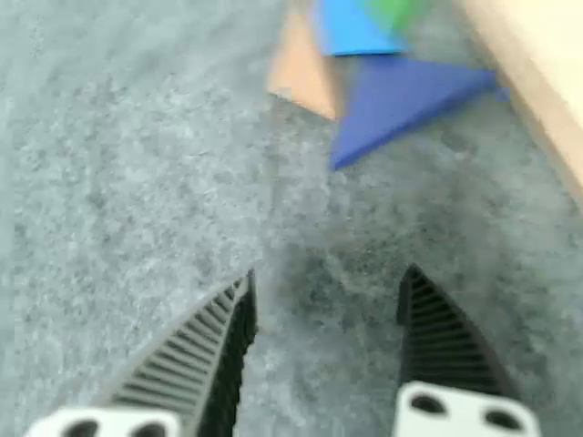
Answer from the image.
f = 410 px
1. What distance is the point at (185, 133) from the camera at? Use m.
0.158
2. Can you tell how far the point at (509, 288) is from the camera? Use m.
0.119
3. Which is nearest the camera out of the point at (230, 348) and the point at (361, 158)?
point at (230, 348)
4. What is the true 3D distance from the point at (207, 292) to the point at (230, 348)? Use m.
0.047
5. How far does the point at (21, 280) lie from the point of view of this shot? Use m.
0.159
